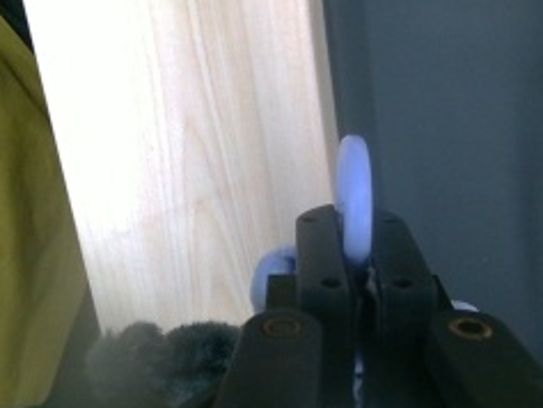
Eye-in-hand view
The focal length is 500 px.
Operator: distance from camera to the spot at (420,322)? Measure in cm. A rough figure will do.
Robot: 8cm
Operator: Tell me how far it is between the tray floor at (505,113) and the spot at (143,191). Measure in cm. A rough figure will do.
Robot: 18cm
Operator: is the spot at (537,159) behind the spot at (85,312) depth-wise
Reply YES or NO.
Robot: NO
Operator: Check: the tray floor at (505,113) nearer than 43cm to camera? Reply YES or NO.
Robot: YES
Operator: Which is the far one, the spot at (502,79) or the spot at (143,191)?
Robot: the spot at (143,191)
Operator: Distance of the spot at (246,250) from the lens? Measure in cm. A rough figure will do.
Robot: 26cm
